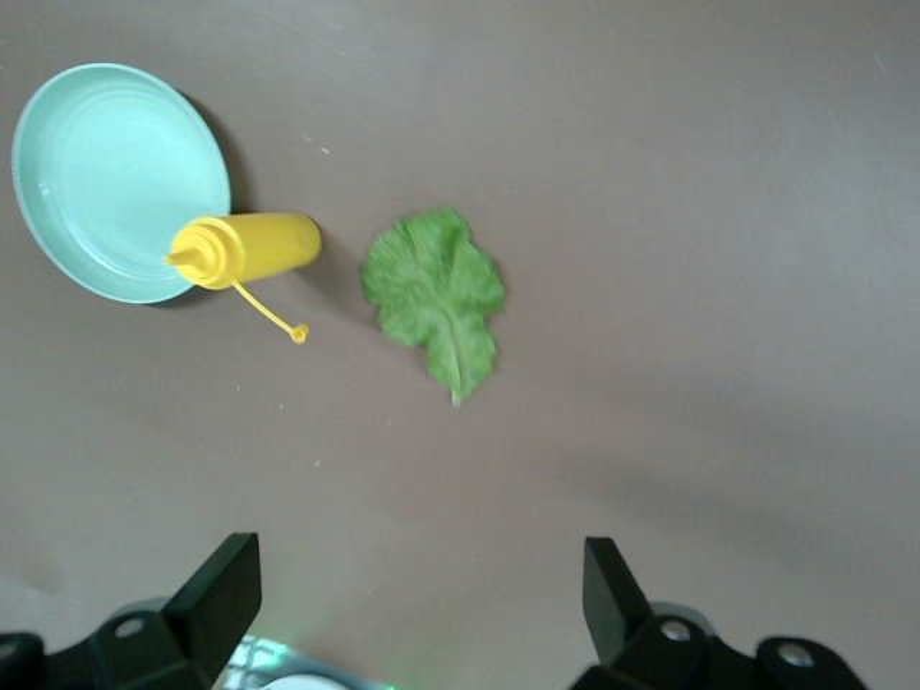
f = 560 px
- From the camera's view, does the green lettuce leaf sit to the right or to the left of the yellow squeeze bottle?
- Right.
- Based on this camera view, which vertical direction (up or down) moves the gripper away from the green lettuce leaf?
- Down.
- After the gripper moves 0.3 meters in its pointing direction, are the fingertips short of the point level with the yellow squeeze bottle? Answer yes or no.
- No.
